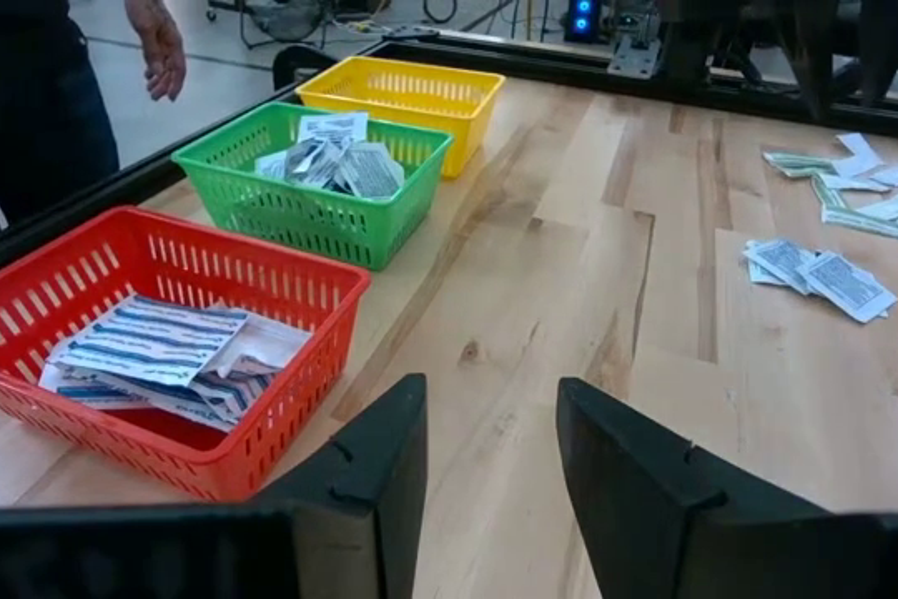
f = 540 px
Input: Camera view: the green basket at pixel (346, 227) left or right of the gripper?
Output: left
Input: Find: distance between gripper tips and the red basket at pixel (150, 255).
Output: 0.253 meters
Input: how much further forward from the gripper tips to the green basket at pixel (346, 227)
Output: 0.219 meters
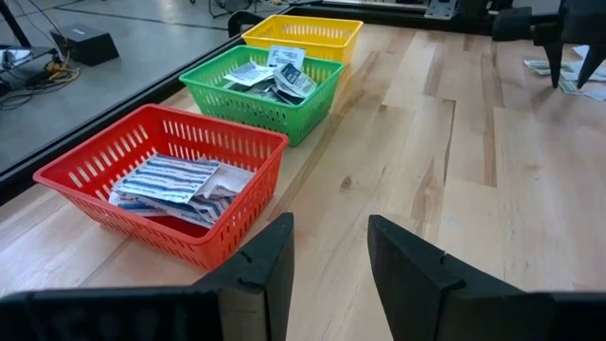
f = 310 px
Input: Camera view: the white printed packet at pixel (167, 179) left or right of the gripper?
Output: left
Input: Find: distance between gripper tips and the green basket at pixel (223, 103).
Output: 0.261 meters
Input: how much further forward from the gripper tips to the white printed packet at pixel (167, 179)
Output: 0.131 meters
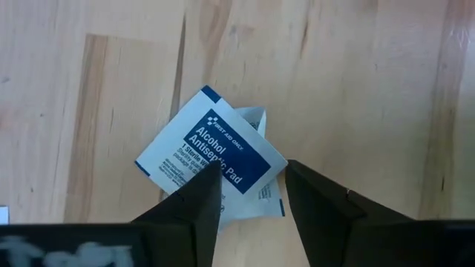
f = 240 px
Input: Camera view: the small white-blue alcohol wipe packet at pixel (208, 134) left or right of the gripper?
Output: left
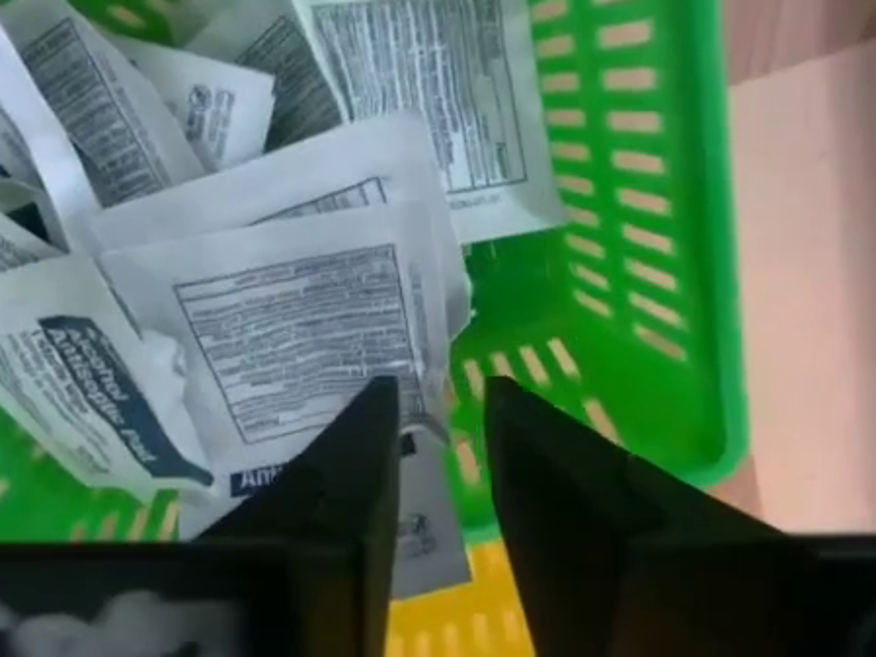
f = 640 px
Input: Camera view: the square white packet at pixel (365, 166) left or right of the gripper?
Output: left
